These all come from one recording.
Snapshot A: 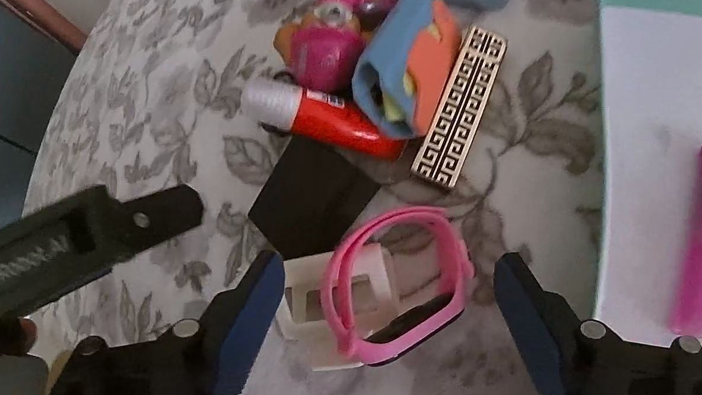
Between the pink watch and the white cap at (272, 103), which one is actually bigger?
The pink watch
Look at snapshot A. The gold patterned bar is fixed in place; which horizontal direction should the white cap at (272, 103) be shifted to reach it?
Right
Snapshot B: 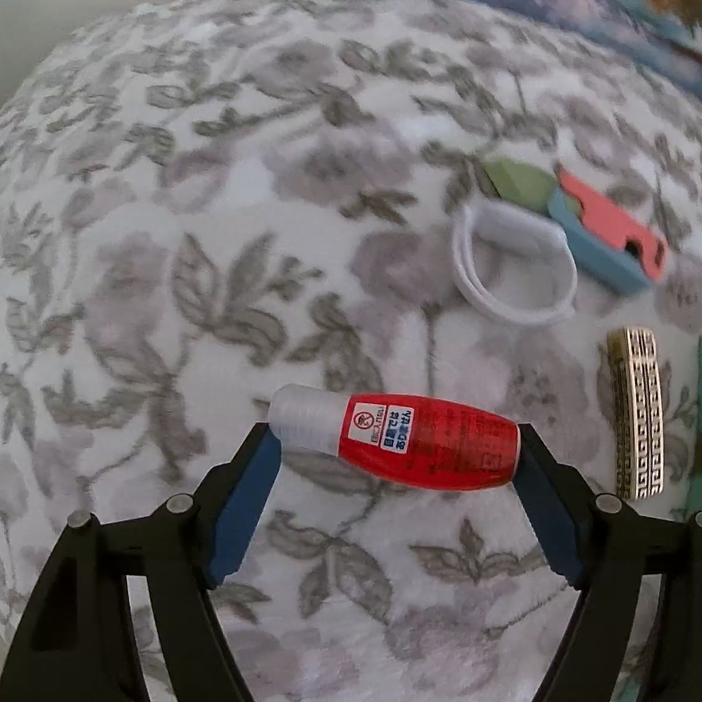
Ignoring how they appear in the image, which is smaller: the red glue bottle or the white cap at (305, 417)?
The white cap
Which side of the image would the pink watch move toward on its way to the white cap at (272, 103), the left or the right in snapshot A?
Left
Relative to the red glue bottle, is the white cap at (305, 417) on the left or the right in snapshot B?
Left
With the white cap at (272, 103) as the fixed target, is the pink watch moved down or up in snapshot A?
Up
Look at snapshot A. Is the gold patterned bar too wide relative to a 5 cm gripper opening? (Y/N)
N
